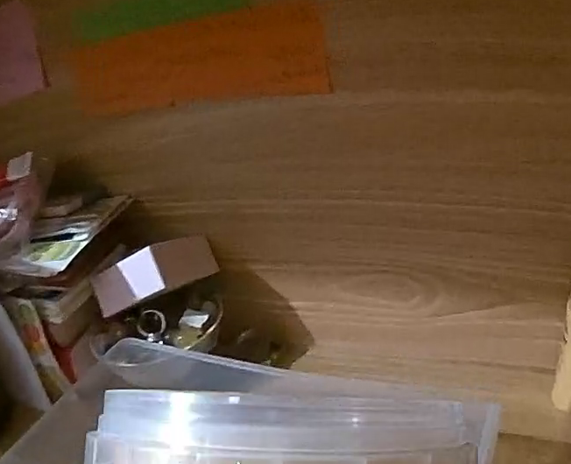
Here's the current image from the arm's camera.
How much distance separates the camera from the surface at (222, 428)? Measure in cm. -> roughly 7.0 centimeters
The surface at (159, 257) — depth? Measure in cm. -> roughly 37.9 centimeters
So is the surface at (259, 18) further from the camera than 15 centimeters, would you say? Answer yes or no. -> yes
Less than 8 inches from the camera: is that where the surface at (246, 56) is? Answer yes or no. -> no
